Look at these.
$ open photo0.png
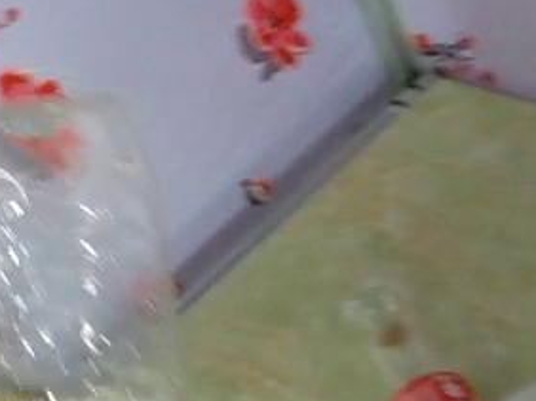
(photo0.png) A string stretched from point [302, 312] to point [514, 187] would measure 22.4cm.
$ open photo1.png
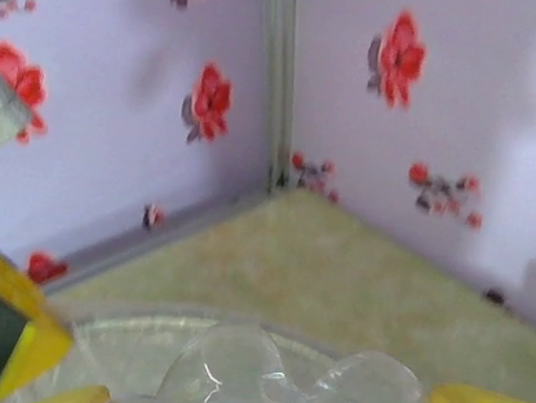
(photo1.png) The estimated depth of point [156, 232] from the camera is 81.4cm.
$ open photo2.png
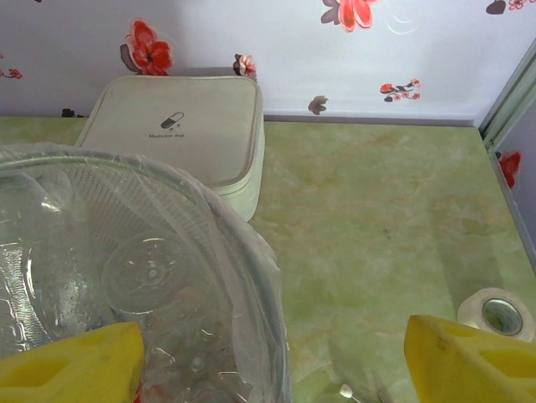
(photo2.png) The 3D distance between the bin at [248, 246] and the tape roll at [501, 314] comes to 37.0cm.
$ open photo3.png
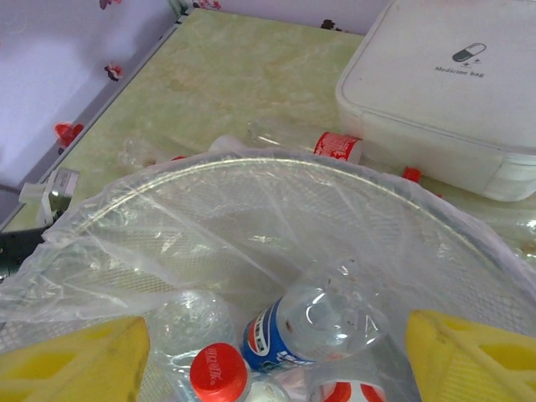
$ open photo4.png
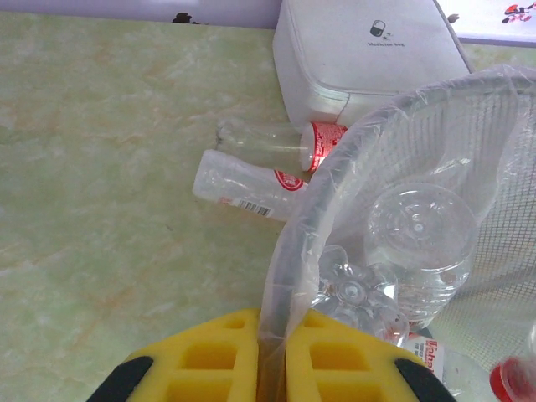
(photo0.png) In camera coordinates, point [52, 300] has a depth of 22.1cm.
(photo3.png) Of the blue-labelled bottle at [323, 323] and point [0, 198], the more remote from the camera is point [0, 198].
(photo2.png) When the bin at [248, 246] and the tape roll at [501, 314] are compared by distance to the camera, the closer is the bin.
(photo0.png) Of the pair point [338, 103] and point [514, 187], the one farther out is point [338, 103].
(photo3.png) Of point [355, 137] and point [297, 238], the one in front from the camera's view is point [297, 238].
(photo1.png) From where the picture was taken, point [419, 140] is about 68.0cm away.
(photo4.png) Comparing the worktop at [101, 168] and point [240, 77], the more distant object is point [240, 77].
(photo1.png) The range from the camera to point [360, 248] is 73.1cm.
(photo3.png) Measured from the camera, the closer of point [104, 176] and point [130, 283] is point [130, 283].
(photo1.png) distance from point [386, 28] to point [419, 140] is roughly 14.4cm
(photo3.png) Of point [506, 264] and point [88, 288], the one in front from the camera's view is point [506, 264].
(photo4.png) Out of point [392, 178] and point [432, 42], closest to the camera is point [392, 178].
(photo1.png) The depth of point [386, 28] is 66.3cm.
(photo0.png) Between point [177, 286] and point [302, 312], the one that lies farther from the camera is point [177, 286].
